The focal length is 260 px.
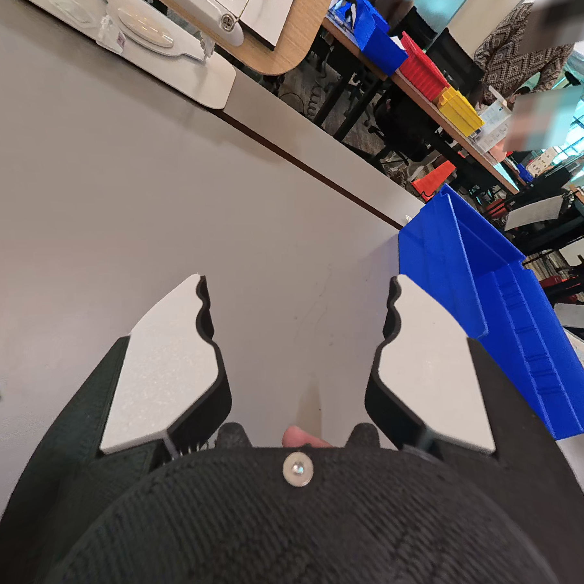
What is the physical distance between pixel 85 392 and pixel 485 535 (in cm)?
9.0

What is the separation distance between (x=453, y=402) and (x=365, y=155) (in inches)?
102.17

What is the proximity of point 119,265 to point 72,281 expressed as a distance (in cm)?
2.8

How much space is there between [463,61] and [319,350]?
2.670 meters

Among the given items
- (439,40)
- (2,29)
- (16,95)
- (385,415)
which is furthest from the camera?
(439,40)

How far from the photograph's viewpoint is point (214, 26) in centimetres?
23.6

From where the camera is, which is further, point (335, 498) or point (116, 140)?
point (116, 140)

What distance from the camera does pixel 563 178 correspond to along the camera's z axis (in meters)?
2.664

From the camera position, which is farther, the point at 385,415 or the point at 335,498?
the point at 385,415

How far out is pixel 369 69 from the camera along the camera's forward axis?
1.309 metres

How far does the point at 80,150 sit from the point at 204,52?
0.274 metres

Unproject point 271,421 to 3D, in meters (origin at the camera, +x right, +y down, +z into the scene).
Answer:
(-0.015, 0.095, 0.193)

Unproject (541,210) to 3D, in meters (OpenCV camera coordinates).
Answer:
(2.495, -0.810, 2.524)

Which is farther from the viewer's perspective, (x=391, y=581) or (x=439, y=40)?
(x=439, y=40)

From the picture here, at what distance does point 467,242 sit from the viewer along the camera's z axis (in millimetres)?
447

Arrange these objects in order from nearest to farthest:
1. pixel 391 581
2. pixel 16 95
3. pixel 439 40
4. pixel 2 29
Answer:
pixel 391 581 → pixel 16 95 → pixel 2 29 → pixel 439 40

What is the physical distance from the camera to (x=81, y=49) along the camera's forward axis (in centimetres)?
26.8

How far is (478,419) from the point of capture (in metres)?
0.062

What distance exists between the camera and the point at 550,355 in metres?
0.341

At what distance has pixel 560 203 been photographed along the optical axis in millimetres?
2435

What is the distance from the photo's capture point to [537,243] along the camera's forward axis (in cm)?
257.0

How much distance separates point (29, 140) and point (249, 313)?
0.684 ft

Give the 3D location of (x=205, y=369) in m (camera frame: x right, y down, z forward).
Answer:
(-0.025, 0.022, 0.076)
